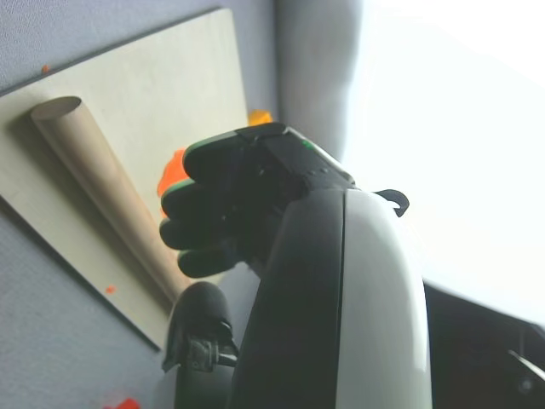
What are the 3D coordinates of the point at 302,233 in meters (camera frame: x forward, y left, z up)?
(0.069, -0.002, -0.004)

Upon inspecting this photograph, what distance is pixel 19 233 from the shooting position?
6.20 inches

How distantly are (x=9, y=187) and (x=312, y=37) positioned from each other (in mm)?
309

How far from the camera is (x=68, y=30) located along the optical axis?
0.15 metres

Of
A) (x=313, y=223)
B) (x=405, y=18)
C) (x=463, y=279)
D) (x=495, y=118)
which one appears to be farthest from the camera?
(x=463, y=279)

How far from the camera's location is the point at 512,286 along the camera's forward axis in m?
0.45

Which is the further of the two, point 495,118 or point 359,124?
point 359,124

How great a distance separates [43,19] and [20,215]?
4.19 inches

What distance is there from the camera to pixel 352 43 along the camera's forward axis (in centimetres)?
30.4

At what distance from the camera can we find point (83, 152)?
0.487 ft

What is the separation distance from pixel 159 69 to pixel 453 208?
0.40 meters

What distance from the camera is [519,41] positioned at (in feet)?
0.84

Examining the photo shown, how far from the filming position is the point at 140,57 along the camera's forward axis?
184 millimetres

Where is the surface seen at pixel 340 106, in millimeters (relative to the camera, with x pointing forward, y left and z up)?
(358, -60, 141)

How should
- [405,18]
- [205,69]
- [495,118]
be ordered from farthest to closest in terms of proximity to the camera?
[495,118], [405,18], [205,69]

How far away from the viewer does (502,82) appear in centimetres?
28.4

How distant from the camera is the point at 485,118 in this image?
12.26 inches

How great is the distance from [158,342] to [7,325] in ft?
0.52

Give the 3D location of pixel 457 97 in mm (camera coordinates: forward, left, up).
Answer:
(309, -186, 134)

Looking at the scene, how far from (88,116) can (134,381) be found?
0.945 ft

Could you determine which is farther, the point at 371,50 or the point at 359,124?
the point at 359,124

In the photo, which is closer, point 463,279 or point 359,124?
point 359,124

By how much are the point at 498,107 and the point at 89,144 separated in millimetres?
381
